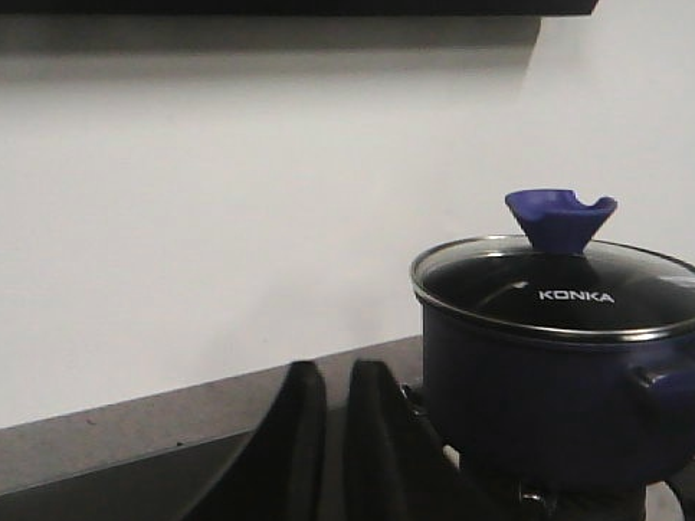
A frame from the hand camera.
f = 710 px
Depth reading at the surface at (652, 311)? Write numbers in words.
fourteen inches
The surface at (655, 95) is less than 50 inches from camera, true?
yes
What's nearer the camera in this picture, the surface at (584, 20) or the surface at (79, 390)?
the surface at (79, 390)
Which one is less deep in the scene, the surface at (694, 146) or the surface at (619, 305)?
the surface at (619, 305)
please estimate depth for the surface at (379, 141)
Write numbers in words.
twenty-four inches
